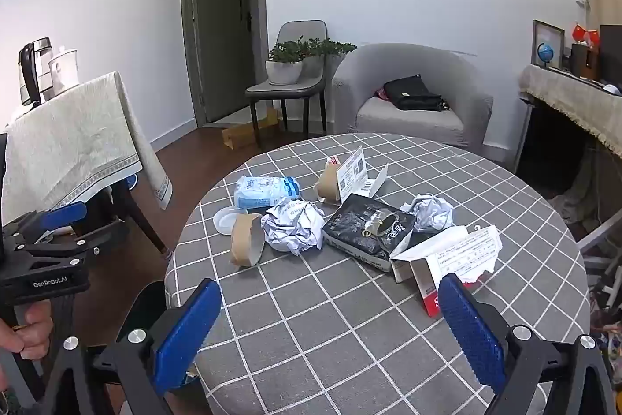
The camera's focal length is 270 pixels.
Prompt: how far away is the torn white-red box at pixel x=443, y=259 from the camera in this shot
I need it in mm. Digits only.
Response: 172

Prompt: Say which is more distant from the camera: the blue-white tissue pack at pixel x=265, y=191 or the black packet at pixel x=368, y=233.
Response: blue-white tissue pack

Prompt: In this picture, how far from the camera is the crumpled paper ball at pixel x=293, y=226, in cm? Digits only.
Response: 23.7

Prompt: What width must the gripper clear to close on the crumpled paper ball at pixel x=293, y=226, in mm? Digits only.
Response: 56

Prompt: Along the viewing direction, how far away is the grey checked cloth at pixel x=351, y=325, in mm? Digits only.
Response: 186

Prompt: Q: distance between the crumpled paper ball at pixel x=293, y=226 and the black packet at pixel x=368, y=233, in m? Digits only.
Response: 0.067

